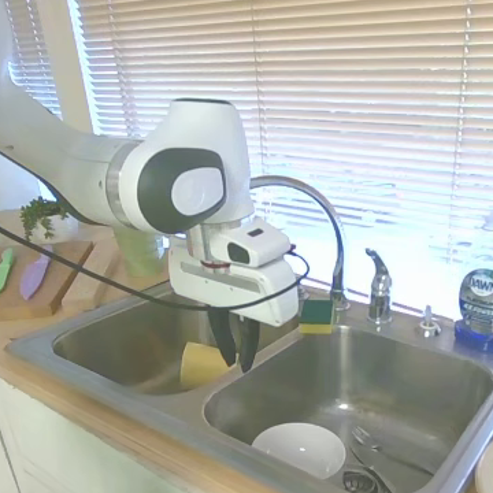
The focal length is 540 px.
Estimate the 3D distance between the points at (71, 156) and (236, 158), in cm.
16.9
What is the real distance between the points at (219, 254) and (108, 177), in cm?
14.7
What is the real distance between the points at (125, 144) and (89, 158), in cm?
4.1
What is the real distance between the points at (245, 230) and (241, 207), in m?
0.027
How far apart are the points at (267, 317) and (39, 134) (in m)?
0.303
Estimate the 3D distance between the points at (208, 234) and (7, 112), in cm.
22.4
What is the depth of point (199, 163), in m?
0.535
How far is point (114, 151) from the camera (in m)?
0.543
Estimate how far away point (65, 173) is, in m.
0.555
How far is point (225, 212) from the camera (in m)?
0.613
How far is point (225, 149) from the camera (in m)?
0.583
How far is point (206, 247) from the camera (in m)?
0.630
